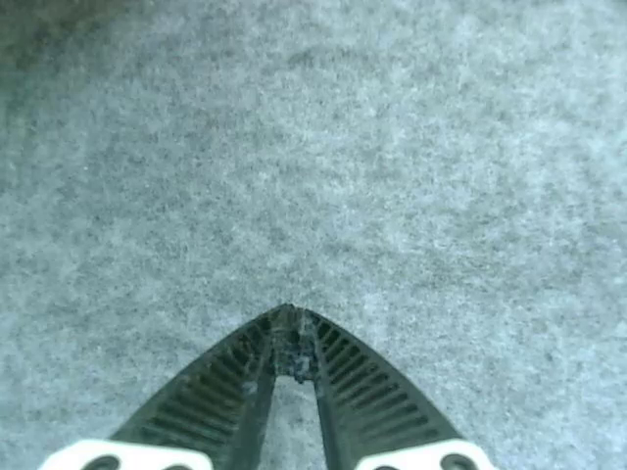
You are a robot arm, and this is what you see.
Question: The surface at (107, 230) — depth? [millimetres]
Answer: 145 millimetres.

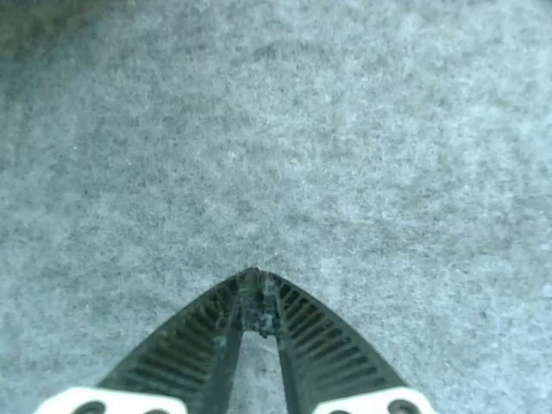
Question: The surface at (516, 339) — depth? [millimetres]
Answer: 130 millimetres.

